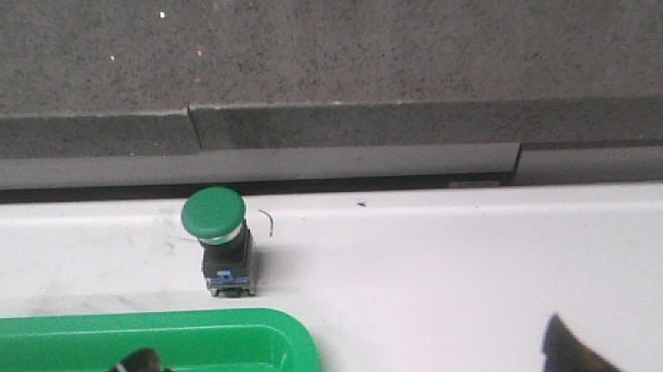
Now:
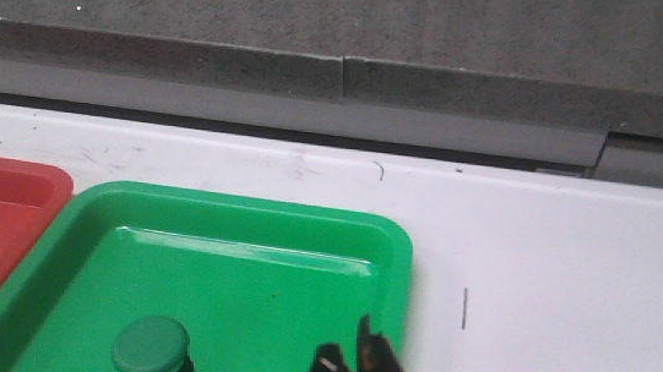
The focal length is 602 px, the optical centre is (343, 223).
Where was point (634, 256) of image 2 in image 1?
[570, 287]
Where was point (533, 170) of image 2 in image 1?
[447, 187]
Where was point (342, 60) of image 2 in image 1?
[187, 112]
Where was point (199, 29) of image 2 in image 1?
out of view
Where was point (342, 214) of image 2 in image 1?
[224, 318]
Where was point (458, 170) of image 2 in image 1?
[361, 204]
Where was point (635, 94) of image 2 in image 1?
[546, 101]
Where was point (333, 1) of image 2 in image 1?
[170, 21]
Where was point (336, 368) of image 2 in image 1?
on the gripper
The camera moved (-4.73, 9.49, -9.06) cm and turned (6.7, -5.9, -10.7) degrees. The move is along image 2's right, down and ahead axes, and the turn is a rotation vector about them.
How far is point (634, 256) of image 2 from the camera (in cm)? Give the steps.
Same point in image 1: (570, 287)
Lens distortion: small
With the camera's turn undone = (570, 287) rotated by (-6.7, 5.9, 10.7) degrees = (626, 414)
Shift in y = 414 − 256 = 158 px
Pixels from centre = 414 − 223 = 191 px
Depth = (focal length × move down − pixels from centre × move ahead) ÷ shift = (602 × 9.49 − 191 × (-9.06)) ÷ 158 = (5712.98 − (-1730.46)) ÷ 158 = 7443.44 ÷ 158 = 47.1 cm
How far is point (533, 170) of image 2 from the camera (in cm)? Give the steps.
Same point in image 1: (447, 187)
Lens distortion: small
With the camera's turn undone = (447, 187) rotated by (-6.7, 5.9, 10.7) degrees = (511, 283)
Shift in y = 283 − 170 = 113 px
Pixels from centre = 283 − 223 = 60 px
Depth = (focal length × move down − pixels from centre × move ahead) ÷ shift = (602 × 9.49 − 60 × (-9.06)) ÷ 113 = (5712.98 − (-543.6)) ÷ 113 = 6256.58 ÷ 113 = 55.4 cm
